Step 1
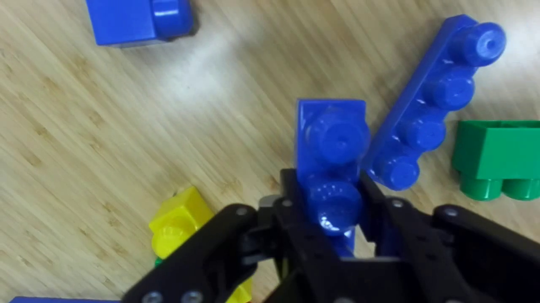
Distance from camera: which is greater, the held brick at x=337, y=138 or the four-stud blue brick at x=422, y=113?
The four-stud blue brick
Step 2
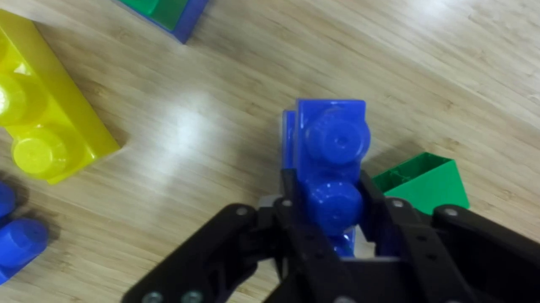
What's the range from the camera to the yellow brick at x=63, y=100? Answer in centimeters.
17.6 centimetres
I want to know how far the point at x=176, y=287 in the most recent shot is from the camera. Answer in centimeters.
8.2 centimetres
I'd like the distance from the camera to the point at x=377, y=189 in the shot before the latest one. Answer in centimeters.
14.3 centimetres
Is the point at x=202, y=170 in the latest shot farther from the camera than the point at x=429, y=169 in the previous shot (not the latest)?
Nope
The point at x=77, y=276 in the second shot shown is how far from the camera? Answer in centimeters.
22.2 centimetres
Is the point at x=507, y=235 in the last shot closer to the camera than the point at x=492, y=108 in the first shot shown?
Yep
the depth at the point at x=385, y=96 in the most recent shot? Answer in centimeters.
22.3 centimetres
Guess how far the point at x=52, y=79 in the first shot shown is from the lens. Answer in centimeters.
22.2 centimetres
